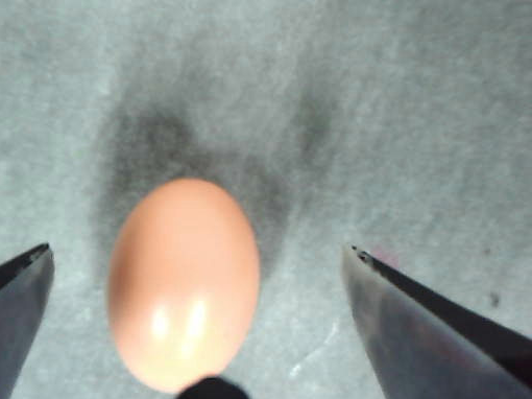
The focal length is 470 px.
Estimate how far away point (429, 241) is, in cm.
15.2
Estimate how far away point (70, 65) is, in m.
0.16
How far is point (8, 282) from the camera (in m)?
0.10
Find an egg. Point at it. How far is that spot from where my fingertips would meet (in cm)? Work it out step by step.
Where the fingertips would meet: pixel (206, 256), depth: about 13.4 cm
Egg: pixel (185, 276), depth: about 12.2 cm
Forward = object depth - fingertip depth = 12.2 - 13.4 = -1.2 cm
Right of the fingertips: about -0.5 cm
Down from the fingertips: about 0.3 cm
Straight-line distance = sqrt(forward^2 + right^2 + down^2) = sqrt((-1.2)^2 + (-0.5)^2 + 0.3^2) = 1.3 cm
